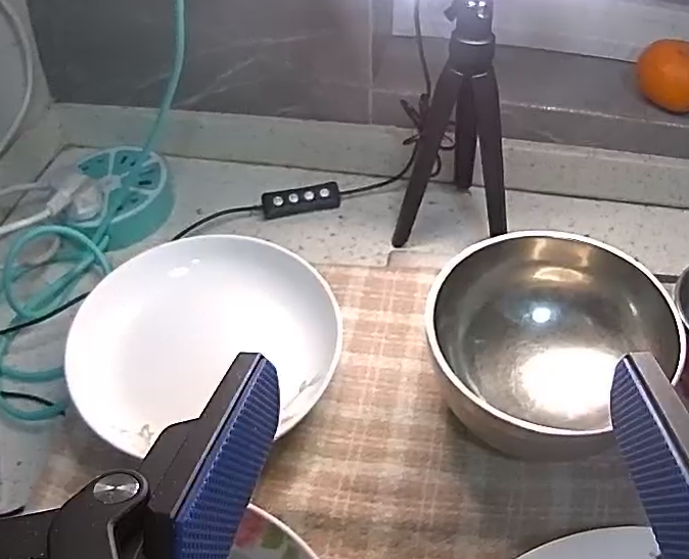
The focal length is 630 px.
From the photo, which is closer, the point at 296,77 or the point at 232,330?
the point at 232,330

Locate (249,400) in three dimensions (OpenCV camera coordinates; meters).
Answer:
(-0.017, 0.022, 0.112)

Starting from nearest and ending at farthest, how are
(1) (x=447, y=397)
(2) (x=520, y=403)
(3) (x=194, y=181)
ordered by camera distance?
1. (1) (x=447, y=397)
2. (2) (x=520, y=403)
3. (3) (x=194, y=181)

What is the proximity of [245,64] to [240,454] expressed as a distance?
49.2cm

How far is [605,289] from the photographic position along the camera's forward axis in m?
0.36

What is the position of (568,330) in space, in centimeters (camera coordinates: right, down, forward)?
(13.5, 3.3, 36.6)

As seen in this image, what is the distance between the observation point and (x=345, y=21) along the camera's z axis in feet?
1.60

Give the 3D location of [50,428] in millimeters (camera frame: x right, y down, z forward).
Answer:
(-210, 109, 403)

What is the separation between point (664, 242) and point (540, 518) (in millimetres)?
305

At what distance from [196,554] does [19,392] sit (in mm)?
405

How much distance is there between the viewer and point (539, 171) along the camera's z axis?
1.764 ft

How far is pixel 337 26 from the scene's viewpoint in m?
0.49

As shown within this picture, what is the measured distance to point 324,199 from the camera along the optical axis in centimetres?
54.3

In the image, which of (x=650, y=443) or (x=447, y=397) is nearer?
(x=650, y=443)

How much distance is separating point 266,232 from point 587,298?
27.7cm

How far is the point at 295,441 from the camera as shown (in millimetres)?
362

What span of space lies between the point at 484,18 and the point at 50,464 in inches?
15.72

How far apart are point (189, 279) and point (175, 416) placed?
10.3 cm

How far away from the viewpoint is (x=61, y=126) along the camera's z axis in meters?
0.62

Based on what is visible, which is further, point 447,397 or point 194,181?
point 194,181

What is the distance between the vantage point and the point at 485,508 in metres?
0.32

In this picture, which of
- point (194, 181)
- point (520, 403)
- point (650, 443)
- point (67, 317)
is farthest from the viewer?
point (194, 181)

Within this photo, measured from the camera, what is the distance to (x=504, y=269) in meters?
0.37
